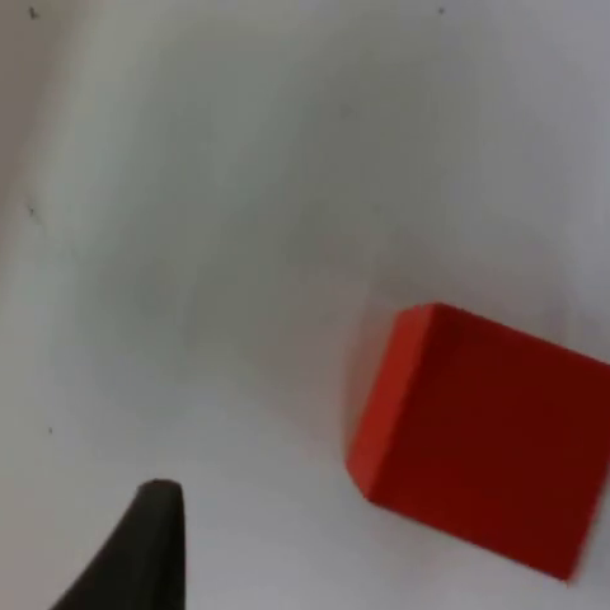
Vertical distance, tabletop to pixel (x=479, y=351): 5.0 cm
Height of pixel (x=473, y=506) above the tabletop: 5.1 cm
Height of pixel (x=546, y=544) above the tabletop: 5.0 cm
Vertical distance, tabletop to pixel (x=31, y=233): 0.0 cm
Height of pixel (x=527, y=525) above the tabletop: 5.1 cm
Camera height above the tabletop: 22.5 cm
